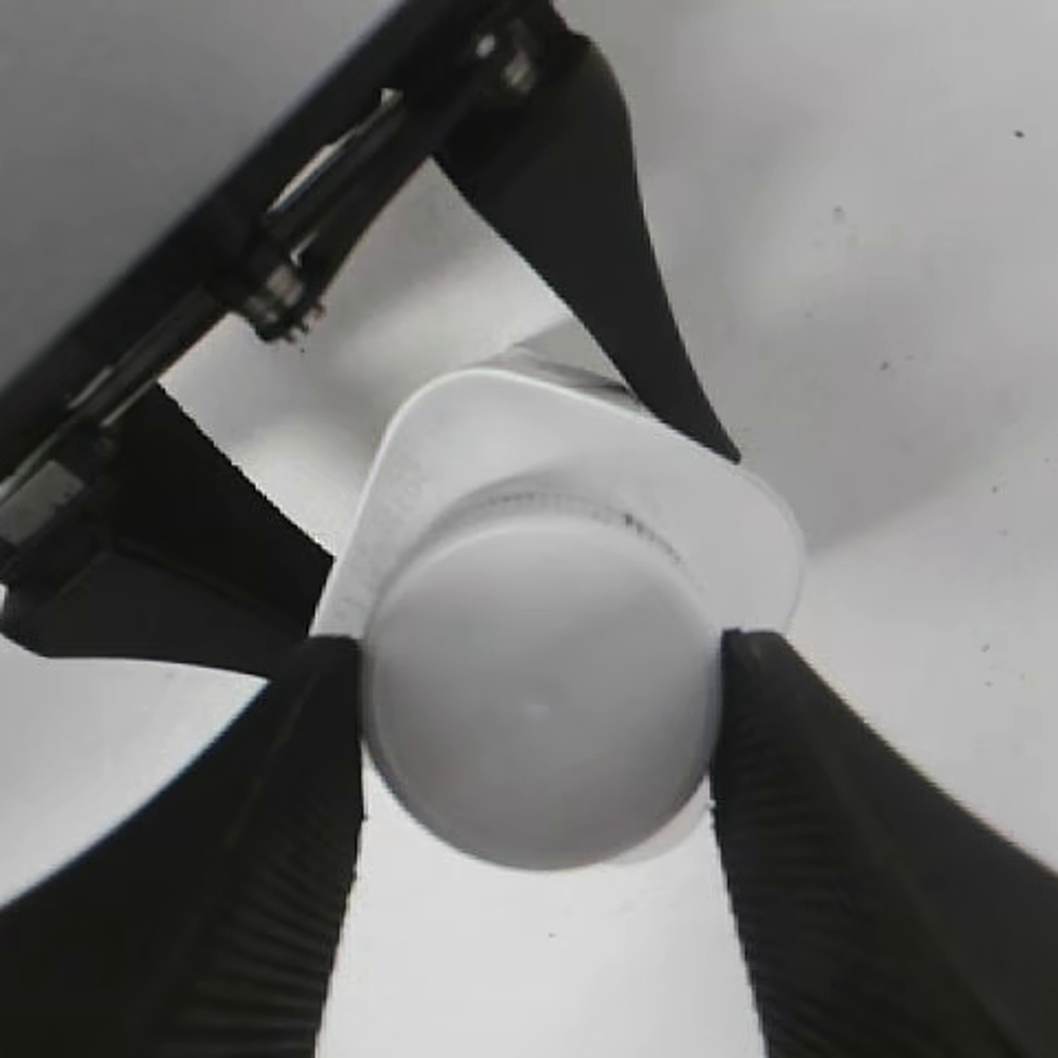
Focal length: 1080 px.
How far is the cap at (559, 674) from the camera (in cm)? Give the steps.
Physical size ≈ 3.8 cm
Edges: (364, 674), (717, 674)
Size in pixels = 717 - 364 = 353 px
Depth = focal length * physical size / size in pixels = 1080 * 3.8 / 353 = 11.6 cm
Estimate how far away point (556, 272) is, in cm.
14.0
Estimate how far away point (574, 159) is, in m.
0.132
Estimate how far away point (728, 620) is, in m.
0.138
